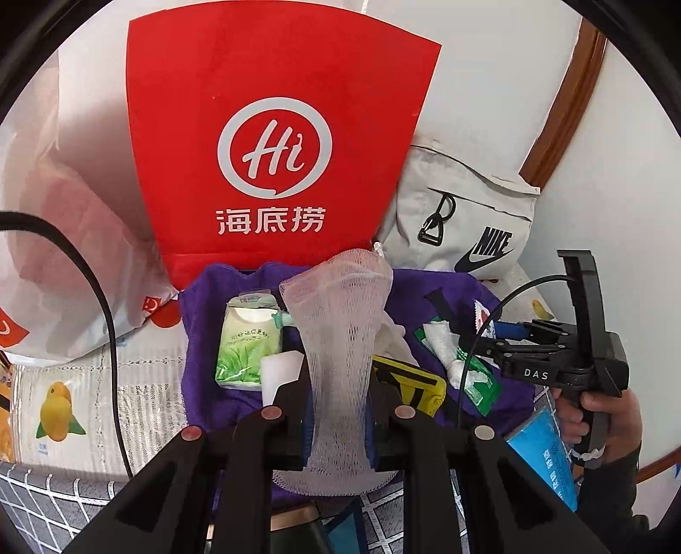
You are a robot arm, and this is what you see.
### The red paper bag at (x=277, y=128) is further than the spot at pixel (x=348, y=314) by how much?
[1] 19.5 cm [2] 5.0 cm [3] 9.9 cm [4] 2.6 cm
2

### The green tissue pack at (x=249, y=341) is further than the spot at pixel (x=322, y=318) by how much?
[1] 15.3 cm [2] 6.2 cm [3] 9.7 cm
3

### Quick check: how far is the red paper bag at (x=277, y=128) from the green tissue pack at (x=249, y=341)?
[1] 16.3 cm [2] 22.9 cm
1

